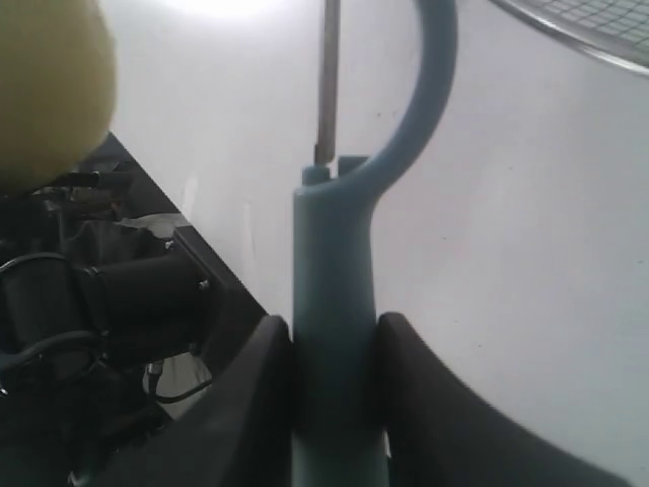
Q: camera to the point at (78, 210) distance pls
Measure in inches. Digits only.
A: 33.2
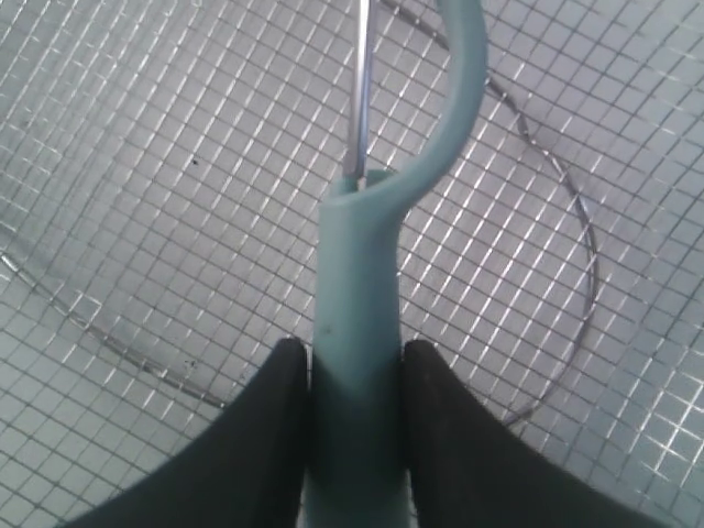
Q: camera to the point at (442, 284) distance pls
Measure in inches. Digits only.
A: 9.6
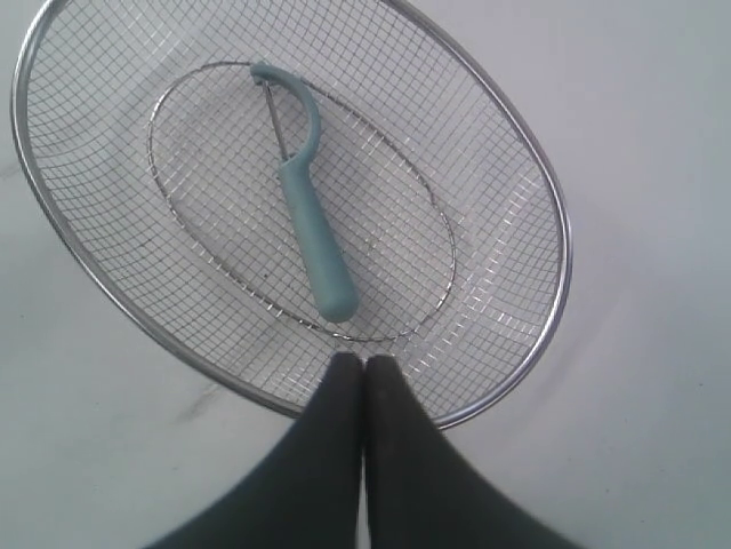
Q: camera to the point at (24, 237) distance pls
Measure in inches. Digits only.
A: 13.0
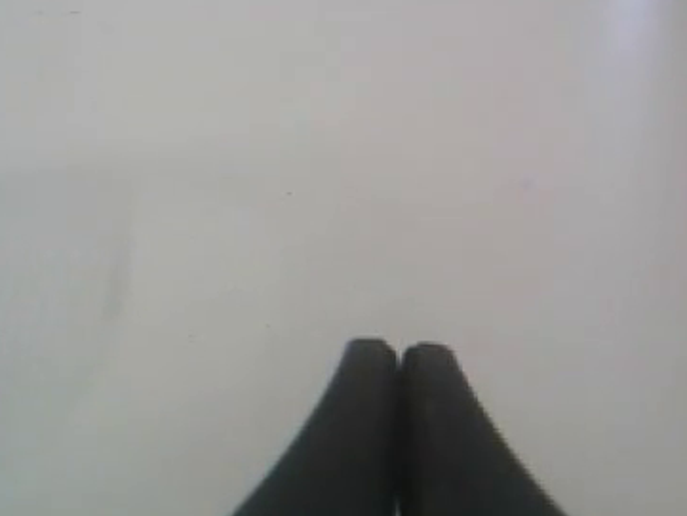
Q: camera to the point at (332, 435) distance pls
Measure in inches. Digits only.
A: 3.7
